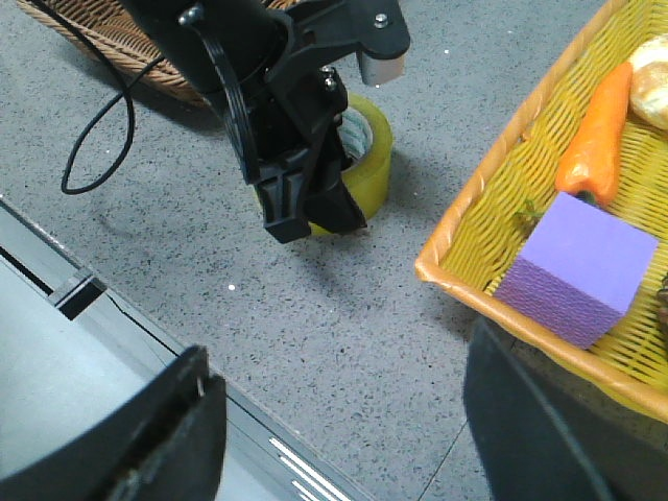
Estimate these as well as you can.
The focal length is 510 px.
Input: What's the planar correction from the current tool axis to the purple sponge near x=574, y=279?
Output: In the gripper frame, pointing the fingers straight at the purple sponge near x=574, y=279 calls for a shift of 12.5 centimetres right and 4.5 centimetres down.
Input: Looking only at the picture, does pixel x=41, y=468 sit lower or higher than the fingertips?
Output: In the picture, pixel x=41, y=468 appears lower than the fingertips.
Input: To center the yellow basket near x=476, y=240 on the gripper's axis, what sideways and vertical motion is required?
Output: Move the gripper 8.7 centimetres right and 4.4 centimetres down.
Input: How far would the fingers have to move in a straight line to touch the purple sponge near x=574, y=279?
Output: Close to 20.2 centimetres.
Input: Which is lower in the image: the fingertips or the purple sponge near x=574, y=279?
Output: In the image, the fingertips appear lower than the purple sponge near x=574, y=279.
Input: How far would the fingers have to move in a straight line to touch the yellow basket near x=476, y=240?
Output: Close to 22.7 centimetres.
